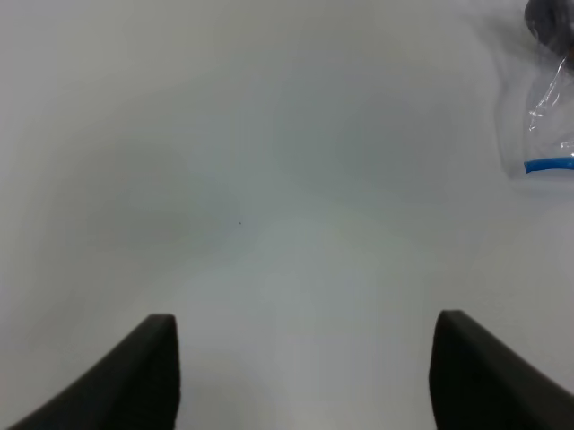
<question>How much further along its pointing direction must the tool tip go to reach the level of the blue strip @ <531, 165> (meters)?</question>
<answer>0.327</answer>
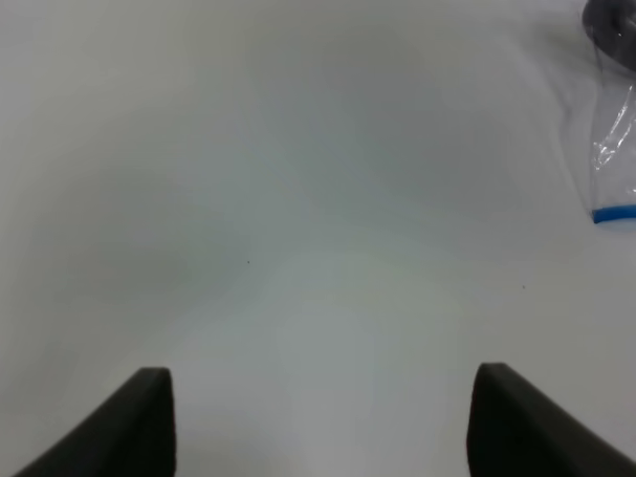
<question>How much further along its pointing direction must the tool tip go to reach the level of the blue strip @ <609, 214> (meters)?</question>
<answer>0.309</answer>
